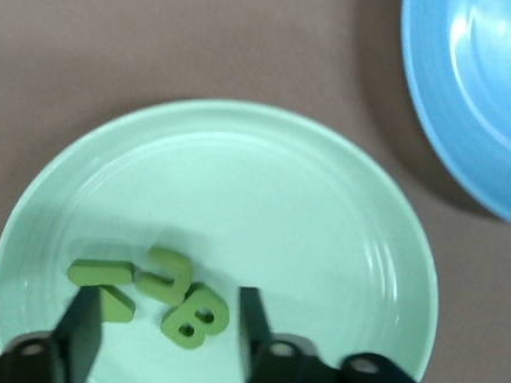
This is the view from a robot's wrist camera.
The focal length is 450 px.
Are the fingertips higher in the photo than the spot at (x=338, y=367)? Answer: Yes.
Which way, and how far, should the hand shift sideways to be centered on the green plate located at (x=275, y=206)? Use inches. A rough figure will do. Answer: Maybe 2 in right.
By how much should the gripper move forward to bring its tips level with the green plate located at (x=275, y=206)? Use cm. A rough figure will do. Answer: It's 5 cm.
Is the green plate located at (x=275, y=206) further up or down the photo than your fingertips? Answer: In the photo, the green plate located at (x=275, y=206) appears further up.
